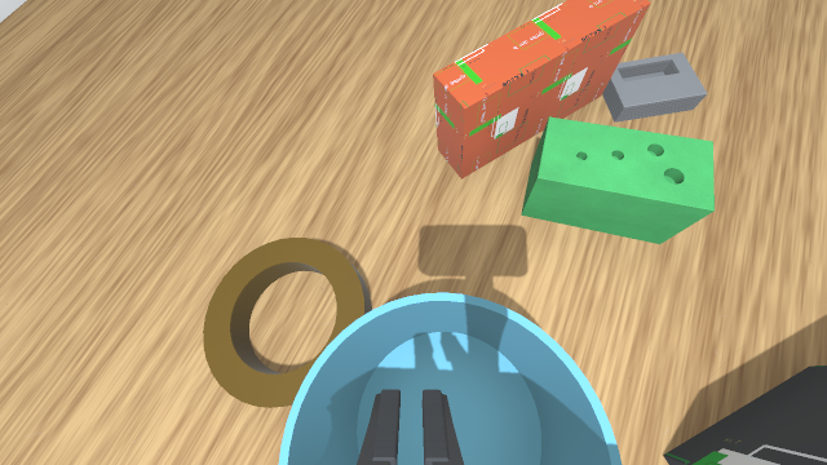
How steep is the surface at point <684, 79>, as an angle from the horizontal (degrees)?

Roughly 2°.

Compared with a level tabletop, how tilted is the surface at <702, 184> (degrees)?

Roughly 0°.

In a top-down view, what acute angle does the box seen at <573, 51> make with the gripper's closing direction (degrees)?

Roughly 32°.

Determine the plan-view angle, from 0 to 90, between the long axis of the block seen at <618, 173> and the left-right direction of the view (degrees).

Roughly 17°.

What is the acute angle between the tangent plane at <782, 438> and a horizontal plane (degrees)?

Roughly 90°.

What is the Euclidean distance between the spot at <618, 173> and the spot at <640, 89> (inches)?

Roughly 5in.

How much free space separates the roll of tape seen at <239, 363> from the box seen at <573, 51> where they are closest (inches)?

Roughly 5in.

